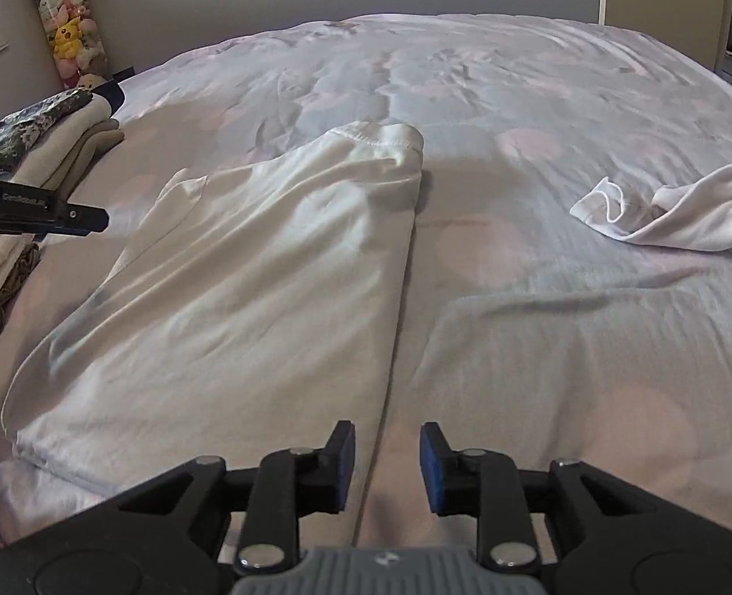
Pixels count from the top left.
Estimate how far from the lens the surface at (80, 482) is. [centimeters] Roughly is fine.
21
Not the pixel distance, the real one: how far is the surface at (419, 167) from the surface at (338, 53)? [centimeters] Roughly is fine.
56
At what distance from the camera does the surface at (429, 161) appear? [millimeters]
390
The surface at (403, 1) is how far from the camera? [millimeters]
1519
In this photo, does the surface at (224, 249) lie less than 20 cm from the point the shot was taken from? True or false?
false
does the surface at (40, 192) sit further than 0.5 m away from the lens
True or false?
false
